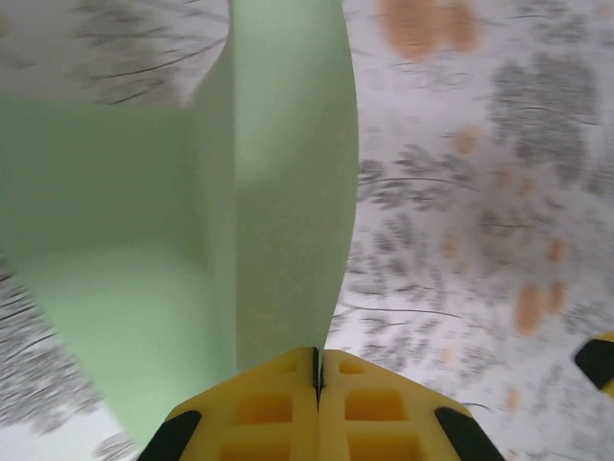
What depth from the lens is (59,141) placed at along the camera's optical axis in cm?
11.8

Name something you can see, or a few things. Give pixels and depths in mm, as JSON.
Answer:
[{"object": "paper plane", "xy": [279, 173], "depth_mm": 111}]

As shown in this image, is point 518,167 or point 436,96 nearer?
point 436,96

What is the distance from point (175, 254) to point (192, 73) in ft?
0.224

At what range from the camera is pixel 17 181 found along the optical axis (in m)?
0.113

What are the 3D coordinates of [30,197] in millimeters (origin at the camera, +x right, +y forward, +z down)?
(-87, 115, -10)

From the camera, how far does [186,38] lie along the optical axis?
0.138m

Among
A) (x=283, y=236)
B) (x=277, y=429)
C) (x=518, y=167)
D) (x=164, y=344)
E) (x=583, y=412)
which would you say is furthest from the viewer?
(x=583, y=412)

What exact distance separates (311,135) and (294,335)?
6.1 centimetres

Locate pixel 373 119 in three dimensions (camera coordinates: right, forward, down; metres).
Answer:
(0.032, 0.188, -0.056)

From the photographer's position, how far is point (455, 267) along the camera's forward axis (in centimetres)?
22.9

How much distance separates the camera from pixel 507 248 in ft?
0.846

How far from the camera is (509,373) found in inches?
10.64

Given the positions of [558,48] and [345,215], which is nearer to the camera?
[345,215]

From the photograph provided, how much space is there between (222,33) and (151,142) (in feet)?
0.173

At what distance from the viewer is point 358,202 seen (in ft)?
0.610

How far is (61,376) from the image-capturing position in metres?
0.124

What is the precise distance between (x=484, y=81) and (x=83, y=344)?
0.252m
